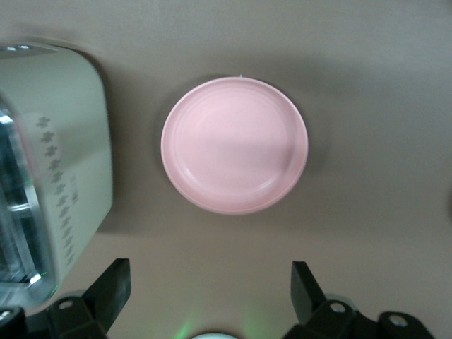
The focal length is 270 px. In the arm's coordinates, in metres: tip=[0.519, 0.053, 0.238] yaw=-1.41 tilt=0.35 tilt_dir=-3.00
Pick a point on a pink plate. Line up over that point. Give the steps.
Pink plate: at (234, 137)
Spot straight below the gripper: (220, 144)
Offset right in the picture ≈ 0.020 m
Offset up in the picture ≈ 0.010 m
Picture right, in the arm's axes = (cos(yaw), sin(yaw)) = (cos(-1.41), sin(-1.41)) = (0.160, -0.987)
Picture up, in the arm's axes = (-sin(yaw), cos(yaw)) = (0.987, 0.160)
Move = offset right × picture right + offset up × picture up = 0.020 × (0.160, -0.987) + 0.010 × (0.987, 0.160) = (0.013, -0.018) m
Goal = tip + move = (0.519, 0.053) + (0.013, -0.018) = (0.532, 0.035) m
Length of the move = √(0.013² + (-0.018)²) = 0.022 m
Lined up to begin with (within 0.02 m)? 0.022 ≥ 0.02, so no
